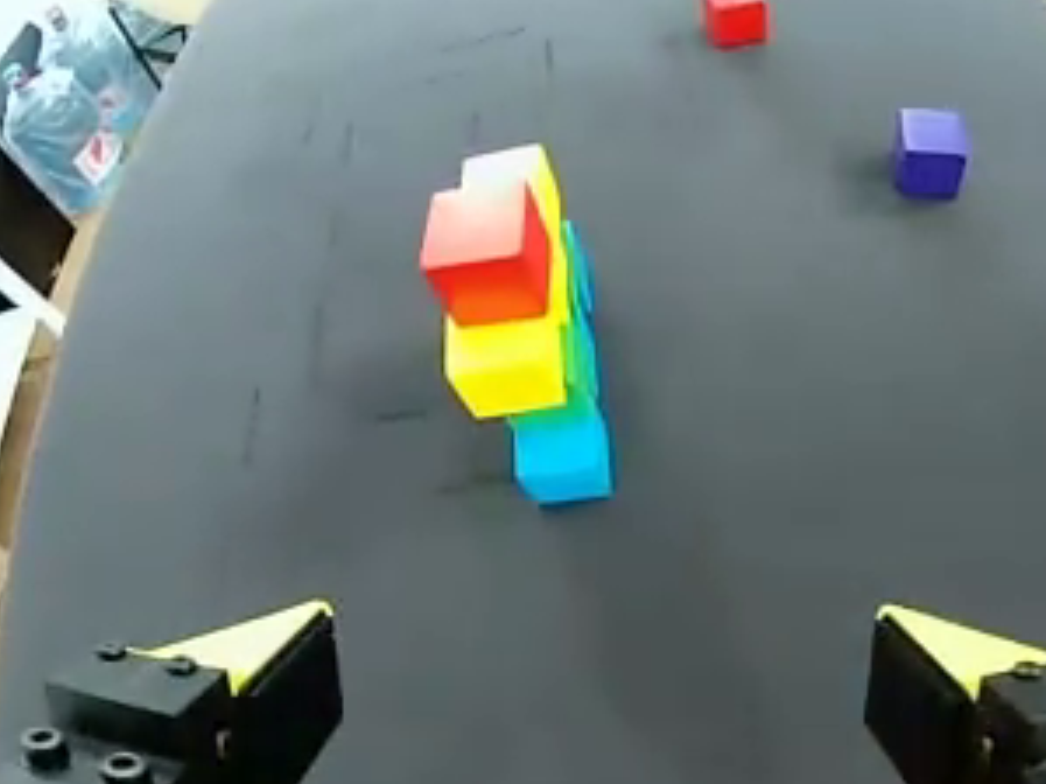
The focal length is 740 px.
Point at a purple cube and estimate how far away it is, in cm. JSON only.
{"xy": [928, 138], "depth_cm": 30.6}
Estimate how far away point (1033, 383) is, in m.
0.271
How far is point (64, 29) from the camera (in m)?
1.646
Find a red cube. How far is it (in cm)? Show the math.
Pixel: (484, 253)
Opposite edges: (479, 187), (493, 322)
Size in the image = sqrt((493 - 479)^2 + (322 - 187)^2) = 136 px
Actual size: about 4.0 cm
Depth = focal length * actual size / size in the image = 740 * 4.0 / 136 = 21.8 cm
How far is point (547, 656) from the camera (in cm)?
25.5
